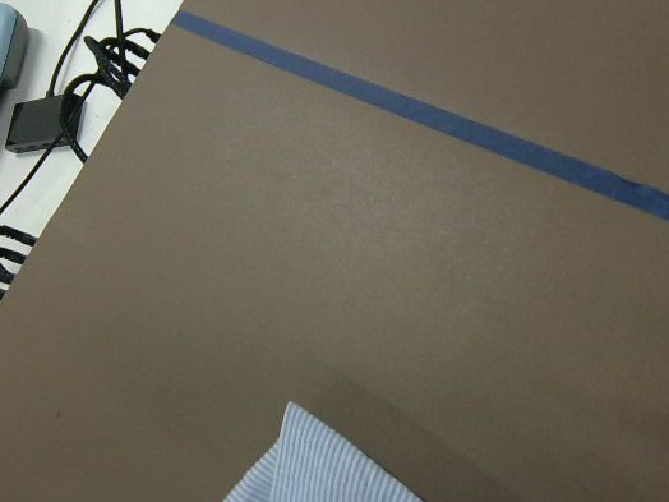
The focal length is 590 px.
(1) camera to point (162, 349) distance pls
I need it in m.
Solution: roughly 0.29 meters
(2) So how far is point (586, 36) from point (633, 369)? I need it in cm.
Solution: roughly 14 centimeters
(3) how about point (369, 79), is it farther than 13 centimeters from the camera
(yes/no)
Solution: yes
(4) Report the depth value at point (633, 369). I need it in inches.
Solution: roughly 8 inches
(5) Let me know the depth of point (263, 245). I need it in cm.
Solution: roughly 28 centimeters
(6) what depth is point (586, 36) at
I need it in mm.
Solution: roughly 249 millimeters
